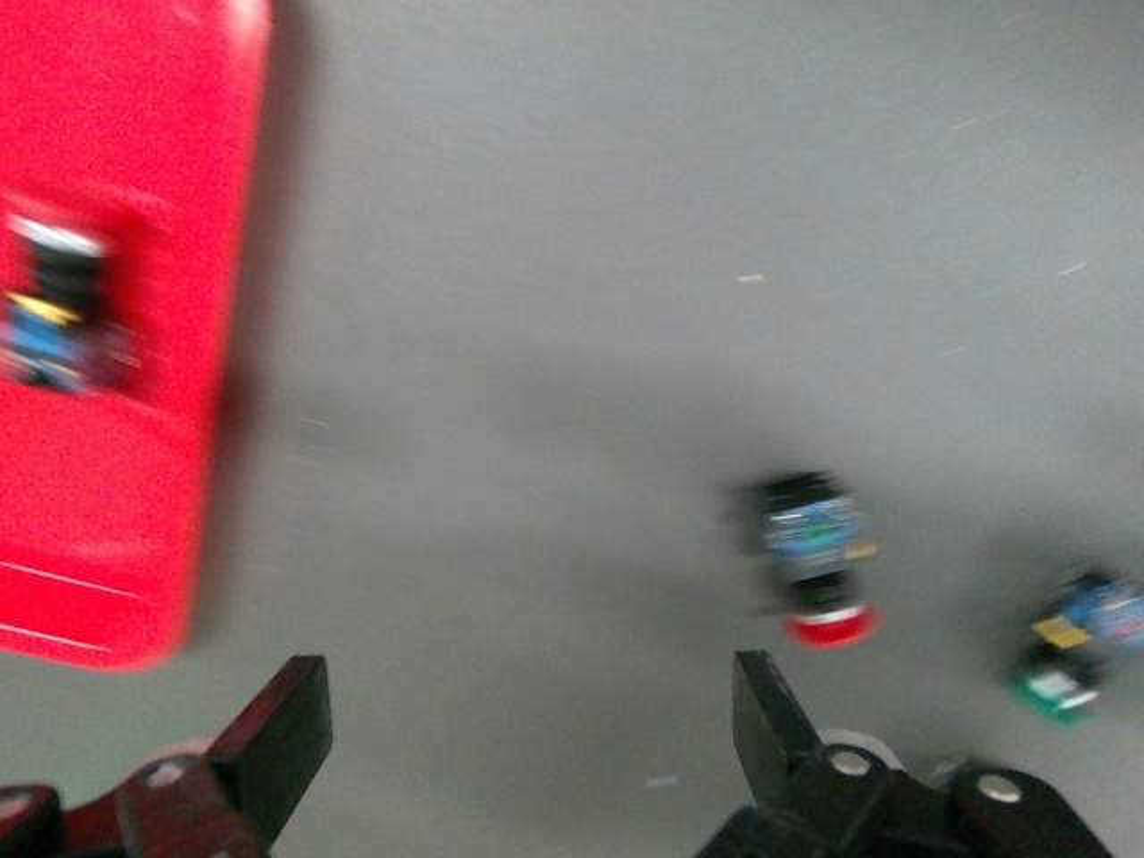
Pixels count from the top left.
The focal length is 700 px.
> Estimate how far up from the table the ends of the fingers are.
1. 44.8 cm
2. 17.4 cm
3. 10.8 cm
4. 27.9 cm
2
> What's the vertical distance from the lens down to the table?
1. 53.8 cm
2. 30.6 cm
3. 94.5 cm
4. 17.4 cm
2
